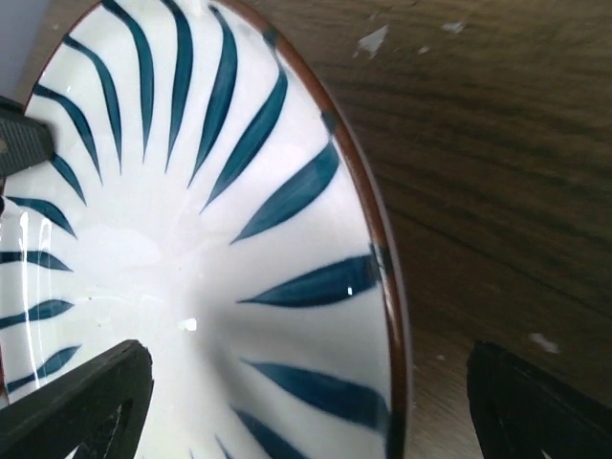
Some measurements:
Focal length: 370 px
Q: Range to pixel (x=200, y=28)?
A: 98 mm.
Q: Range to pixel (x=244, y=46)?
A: 86 mm.
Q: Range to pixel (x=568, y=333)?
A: 136 mm.
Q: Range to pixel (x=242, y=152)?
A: 94 mm.
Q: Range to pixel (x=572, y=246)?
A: 140 mm.
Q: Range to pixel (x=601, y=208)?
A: 137 mm.
